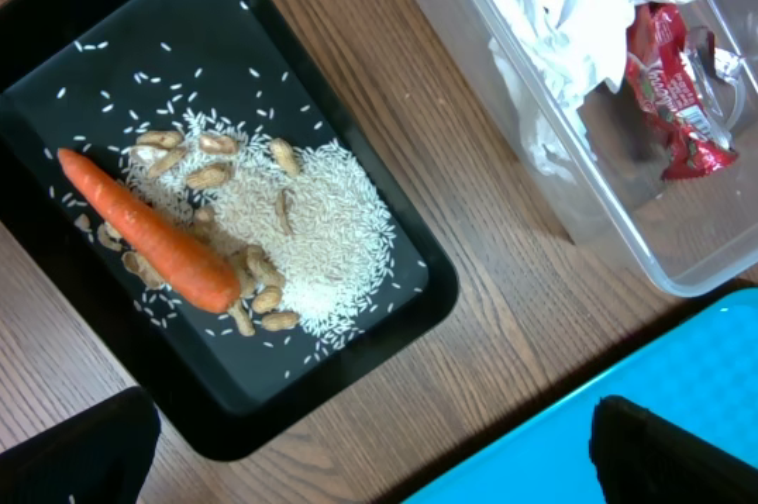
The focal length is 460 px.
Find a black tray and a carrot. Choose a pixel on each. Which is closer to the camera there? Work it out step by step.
Black tray: pixel (226, 418), depth ≈ 30.4 cm
Carrot: pixel (195, 271), depth ≈ 26.2 cm
Depths: 26.2 < 30.4
Answer: carrot
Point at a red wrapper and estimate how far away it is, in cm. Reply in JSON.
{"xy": [658, 72], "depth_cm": 25.3}
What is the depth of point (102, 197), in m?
0.264
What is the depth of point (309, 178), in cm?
28.7
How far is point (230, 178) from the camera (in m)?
0.283
